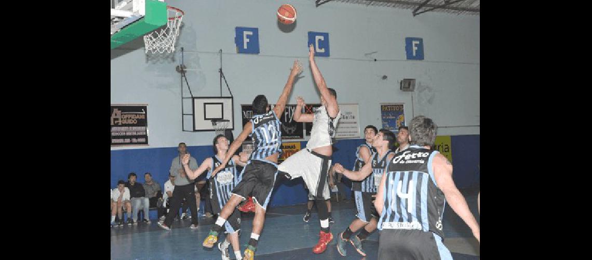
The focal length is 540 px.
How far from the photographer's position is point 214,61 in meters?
14.9

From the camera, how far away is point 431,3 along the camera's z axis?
18156 millimetres

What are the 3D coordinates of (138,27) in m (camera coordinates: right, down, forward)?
(-1.79, -1.17, 6.09)

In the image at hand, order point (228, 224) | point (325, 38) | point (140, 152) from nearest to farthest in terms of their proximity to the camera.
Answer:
point (228, 224) → point (140, 152) → point (325, 38)

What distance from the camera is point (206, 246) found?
269 inches

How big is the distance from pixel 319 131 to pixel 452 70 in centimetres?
1290

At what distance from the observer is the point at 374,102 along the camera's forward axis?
17.5 metres

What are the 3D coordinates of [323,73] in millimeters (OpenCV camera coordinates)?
(838, -1731, 16469)

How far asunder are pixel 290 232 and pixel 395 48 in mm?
9538

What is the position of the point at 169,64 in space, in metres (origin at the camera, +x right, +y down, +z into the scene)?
(-3.40, -1.77, 14.41)

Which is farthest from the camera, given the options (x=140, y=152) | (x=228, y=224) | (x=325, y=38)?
(x=325, y=38)

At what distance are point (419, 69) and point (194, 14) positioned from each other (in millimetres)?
8046

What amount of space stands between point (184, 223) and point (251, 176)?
6.26m

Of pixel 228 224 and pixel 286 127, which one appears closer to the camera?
pixel 228 224

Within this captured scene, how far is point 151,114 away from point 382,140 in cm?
826

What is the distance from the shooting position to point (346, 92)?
17000 mm

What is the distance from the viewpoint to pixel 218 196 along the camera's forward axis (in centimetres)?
774

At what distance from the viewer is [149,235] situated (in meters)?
10.8

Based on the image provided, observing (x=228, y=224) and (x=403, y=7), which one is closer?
(x=228, y=224)

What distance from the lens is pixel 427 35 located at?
18.7 meters

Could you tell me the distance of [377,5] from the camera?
17.7m

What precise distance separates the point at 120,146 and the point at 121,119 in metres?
0.68

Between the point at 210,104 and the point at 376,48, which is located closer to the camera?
the point at 210,104
